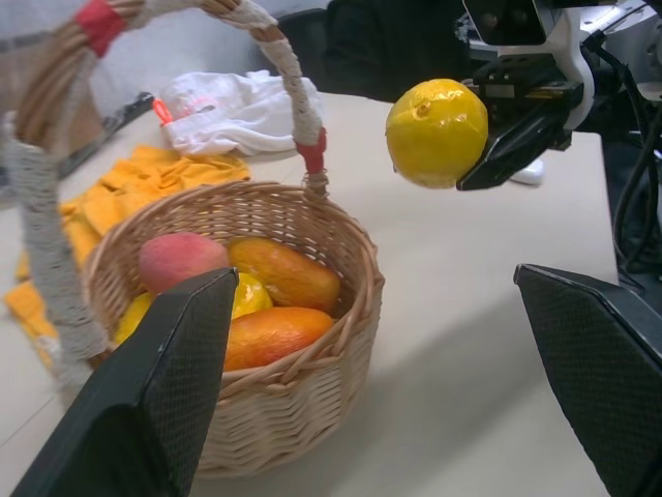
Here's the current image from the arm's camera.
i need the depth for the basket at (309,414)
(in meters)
About 0.236 m.
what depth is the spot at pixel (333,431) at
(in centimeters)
About 25.8 cm.
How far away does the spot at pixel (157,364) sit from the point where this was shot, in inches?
About 2.4 in.
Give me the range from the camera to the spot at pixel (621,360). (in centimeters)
About 6.6 cm.
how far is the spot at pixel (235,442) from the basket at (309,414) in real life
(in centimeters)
About 4.5 cm.
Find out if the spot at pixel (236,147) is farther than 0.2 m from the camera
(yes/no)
Yes.
